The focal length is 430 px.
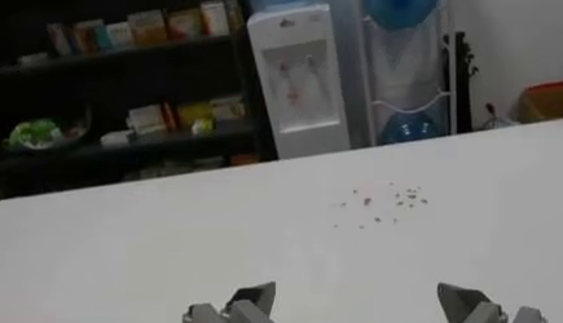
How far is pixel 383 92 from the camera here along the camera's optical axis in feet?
6.528

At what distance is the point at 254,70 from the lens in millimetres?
1950

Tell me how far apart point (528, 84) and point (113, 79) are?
193.2 centimetres

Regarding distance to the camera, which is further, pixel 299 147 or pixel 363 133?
pixel 363 133

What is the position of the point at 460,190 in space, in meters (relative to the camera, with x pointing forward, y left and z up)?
(0.495, -0.218, -0.035)

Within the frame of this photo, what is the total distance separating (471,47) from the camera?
73.24 inches

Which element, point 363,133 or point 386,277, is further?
point 363,133

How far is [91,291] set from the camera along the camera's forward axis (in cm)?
48.9

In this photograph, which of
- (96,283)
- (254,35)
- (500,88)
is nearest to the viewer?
(96,283)

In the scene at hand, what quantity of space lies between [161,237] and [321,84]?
119.1 centimetres

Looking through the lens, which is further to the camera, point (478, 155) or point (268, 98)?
point (268, 98)

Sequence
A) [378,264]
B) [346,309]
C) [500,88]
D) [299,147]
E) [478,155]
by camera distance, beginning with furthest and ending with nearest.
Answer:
[500,88]
[299,147]
[478,155]
[378,264]
[346,309]

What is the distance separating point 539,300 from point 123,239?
1.593 feet

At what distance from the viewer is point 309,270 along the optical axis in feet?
1.424

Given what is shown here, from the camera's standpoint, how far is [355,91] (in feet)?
6.549

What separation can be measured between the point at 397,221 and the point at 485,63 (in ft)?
5.588

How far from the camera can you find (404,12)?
143.0 centimetres

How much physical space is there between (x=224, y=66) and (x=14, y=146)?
962 mm

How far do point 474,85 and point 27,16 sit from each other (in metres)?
2.010

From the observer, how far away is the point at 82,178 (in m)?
2.273

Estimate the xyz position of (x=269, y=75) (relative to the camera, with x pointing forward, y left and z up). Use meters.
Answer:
(1.634, 0.037, 0.318)

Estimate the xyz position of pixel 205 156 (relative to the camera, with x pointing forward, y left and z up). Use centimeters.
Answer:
(217.2, 36.8, 1.8)

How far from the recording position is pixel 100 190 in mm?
721
